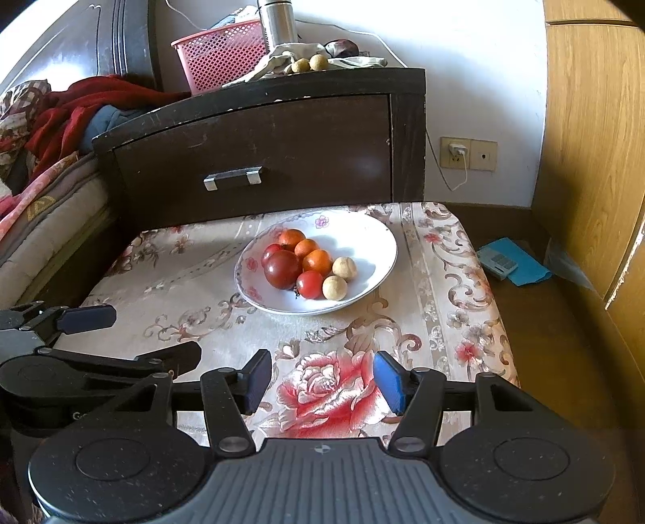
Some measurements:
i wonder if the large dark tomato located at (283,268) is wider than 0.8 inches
Yes.
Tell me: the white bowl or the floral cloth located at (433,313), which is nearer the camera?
Between the white bowl and the floral cloth located at (433,313), the one more in the foreground is the floral cloth.
